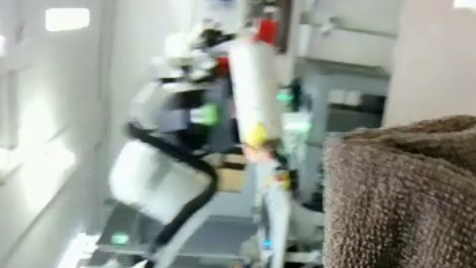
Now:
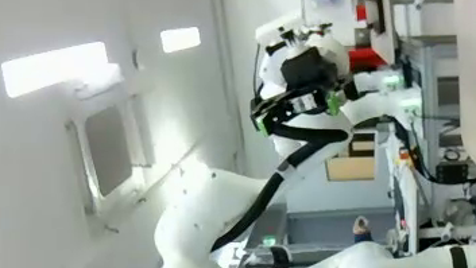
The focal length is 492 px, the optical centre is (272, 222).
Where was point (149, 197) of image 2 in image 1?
[6, 181]
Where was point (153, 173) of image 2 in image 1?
[15, 156]
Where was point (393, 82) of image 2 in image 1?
[281, 100]
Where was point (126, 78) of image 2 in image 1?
[7, 53]
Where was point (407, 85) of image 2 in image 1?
[295, 108]
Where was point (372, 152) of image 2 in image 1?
[242, 167]
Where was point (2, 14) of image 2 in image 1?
out of view
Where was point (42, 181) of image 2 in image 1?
out of view
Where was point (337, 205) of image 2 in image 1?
hidden
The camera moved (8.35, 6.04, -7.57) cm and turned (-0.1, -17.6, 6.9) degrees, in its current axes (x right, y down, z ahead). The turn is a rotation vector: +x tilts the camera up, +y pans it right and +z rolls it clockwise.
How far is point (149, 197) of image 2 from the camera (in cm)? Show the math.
In image 1: (6, 181)
Lens distortion: too large to triangulate
Depth by eye ≈ 358.5 cm
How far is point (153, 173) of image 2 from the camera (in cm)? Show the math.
In image 1: (15, 156)
Lens distortion: too large to triangulate
Depth by eye ≈ 368.2 cm
